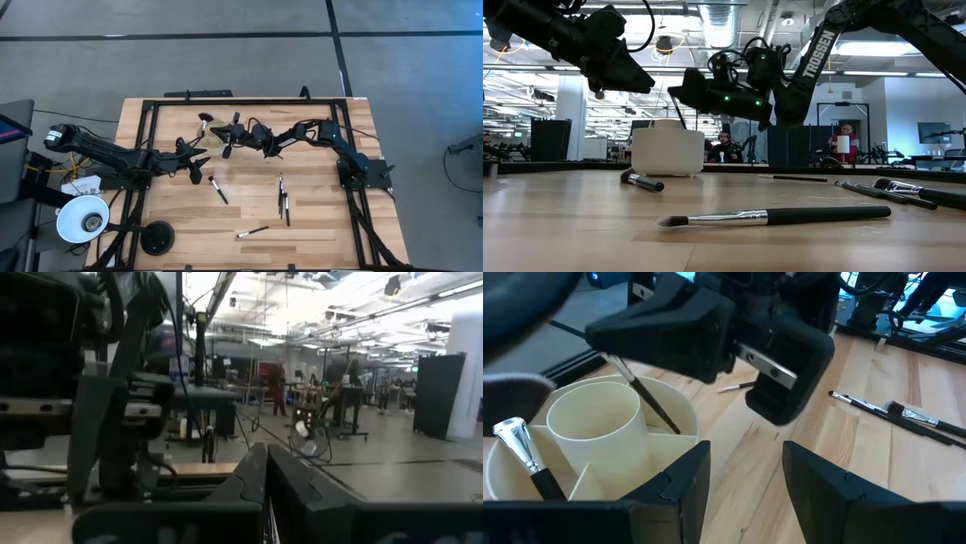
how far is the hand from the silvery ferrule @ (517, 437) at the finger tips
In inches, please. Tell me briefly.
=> The gap between the jaw tips and the silvery ferrule @ (517, 437) is about 7.2 inches.
